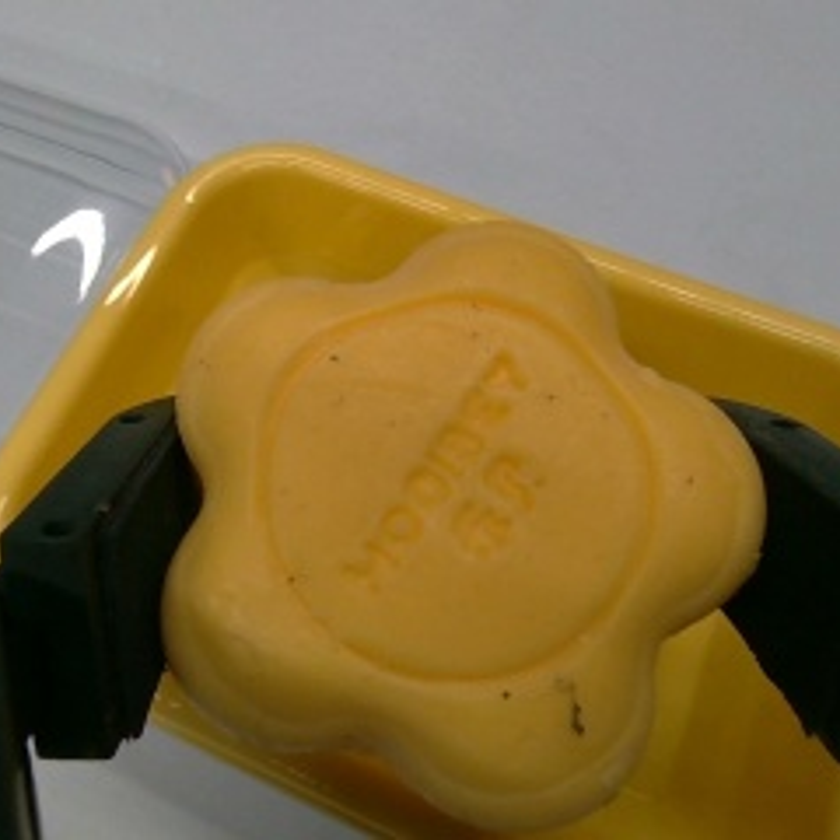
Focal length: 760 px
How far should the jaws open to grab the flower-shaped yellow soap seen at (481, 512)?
5.5 centimeters
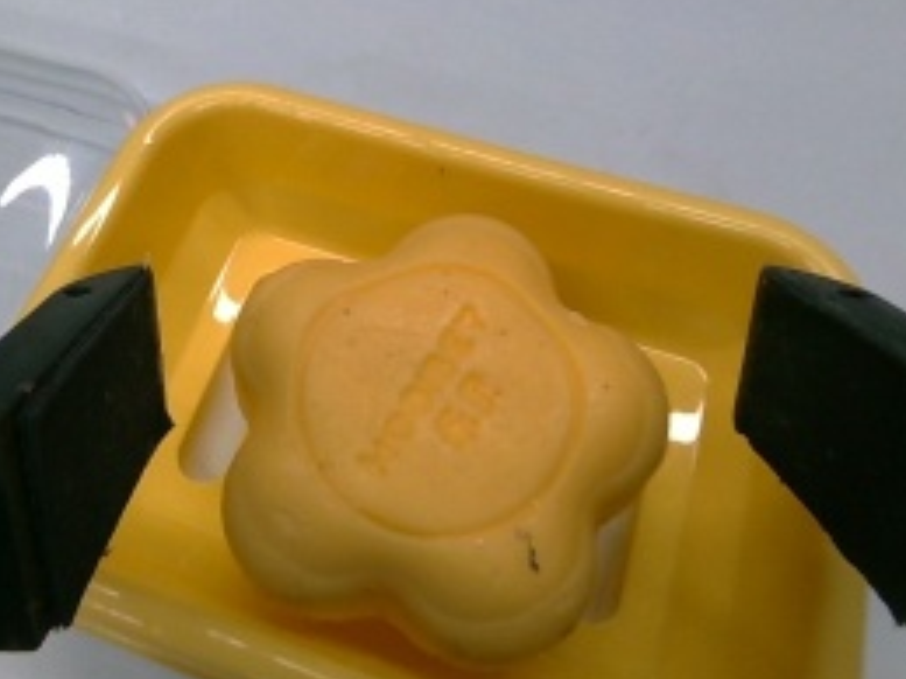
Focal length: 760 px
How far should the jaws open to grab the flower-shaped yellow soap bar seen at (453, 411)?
5.7 centimeters
